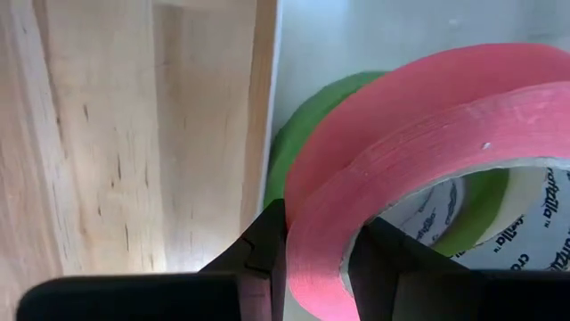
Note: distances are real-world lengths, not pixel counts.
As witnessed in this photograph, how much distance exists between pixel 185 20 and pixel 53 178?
4.28 inches

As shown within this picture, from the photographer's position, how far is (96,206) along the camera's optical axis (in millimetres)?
160

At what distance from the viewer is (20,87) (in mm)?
129

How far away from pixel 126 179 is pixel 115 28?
0.247 ft

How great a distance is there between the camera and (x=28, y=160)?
0.14 metres

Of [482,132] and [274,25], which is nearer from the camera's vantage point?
[482,132]

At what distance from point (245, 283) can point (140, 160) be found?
132 millimetres

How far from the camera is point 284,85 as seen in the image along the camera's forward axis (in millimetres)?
139

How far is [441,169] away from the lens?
0.07 m

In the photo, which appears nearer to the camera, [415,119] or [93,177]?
[415,119]

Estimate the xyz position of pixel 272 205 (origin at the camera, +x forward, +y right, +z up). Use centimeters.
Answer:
(9.8, -0.6, -1.5)

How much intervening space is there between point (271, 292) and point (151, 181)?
12.0 centimetres

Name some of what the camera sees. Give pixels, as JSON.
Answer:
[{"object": "pink tape ring", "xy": [419, 98]}]

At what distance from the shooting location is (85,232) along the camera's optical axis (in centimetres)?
16.6

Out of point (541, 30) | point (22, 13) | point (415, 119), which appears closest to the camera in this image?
point (415, 119)

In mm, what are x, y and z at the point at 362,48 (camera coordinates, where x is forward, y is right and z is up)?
(136, 34, 53)

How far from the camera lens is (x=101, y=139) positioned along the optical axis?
0.470ft

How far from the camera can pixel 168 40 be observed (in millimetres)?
127
